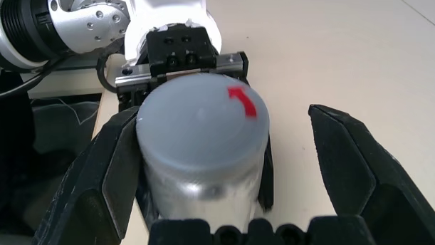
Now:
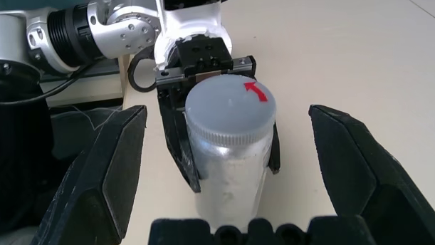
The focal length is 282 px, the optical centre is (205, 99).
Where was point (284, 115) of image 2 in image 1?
[275, 122]
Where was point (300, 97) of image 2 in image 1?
[293, 103]
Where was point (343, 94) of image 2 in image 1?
[339, 101]
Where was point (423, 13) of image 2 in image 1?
[424, 19]
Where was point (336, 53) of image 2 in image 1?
[333, 57]
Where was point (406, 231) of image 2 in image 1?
on the gripper
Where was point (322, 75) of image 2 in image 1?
[318, 79]
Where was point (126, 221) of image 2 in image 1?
on the gripper
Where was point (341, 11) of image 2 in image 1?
[339, 13]
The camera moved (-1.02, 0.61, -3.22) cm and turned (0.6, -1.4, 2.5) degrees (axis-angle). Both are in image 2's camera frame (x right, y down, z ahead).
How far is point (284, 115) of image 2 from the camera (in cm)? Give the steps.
Same point in image 1: (275, 122)
Lens distortion: small
Corrected for the turn = (275, 122) rotated by (-0.6, 1.4, -2.5) degrees = (283, 122)
Parallax in y = 122 − 115 = 7 px, too small to triangulate
Depth ≈ 38.9 cm
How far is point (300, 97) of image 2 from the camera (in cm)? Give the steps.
Same point in image 1: (293, 103)
Lens distortion: small
Corrected for the turn = (293, 103) rotated by (-0.6, 1.4, -2.5) degrees = (301, 102)
Parallax in y = 102 − 97 = 5 px, too small to triangulate
Depth ≈ 41.3 cm
